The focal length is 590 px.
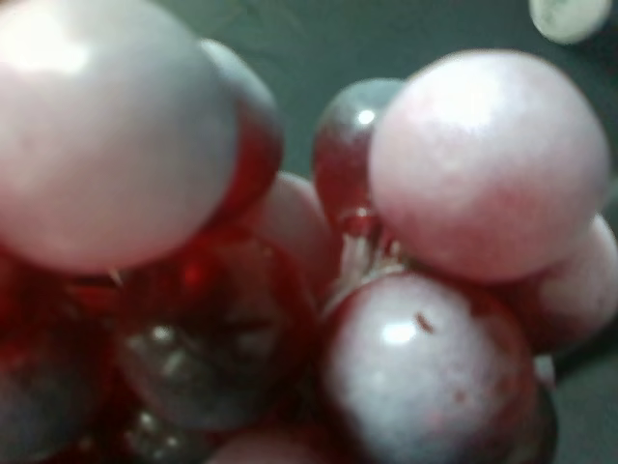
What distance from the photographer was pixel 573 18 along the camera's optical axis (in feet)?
1.323

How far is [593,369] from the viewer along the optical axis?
30.9 centimetres

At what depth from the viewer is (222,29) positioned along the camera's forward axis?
0.502 meters

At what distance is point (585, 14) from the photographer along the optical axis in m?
0.400

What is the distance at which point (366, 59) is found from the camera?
0.451 metres

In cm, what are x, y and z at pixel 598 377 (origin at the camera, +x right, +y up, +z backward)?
(14.8, -7.5, -30.7)

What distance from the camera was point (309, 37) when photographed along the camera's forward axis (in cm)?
47.7

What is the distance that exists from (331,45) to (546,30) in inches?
6.18

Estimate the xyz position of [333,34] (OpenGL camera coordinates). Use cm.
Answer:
(1.8, 15.8, -47.2)

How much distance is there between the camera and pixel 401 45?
1.474ft

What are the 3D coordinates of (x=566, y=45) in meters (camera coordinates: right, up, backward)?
(0.178, 0.130, -0.414)

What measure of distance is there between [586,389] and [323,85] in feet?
0.899

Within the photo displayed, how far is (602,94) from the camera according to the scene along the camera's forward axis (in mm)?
389

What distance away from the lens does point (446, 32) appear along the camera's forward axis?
0.445m
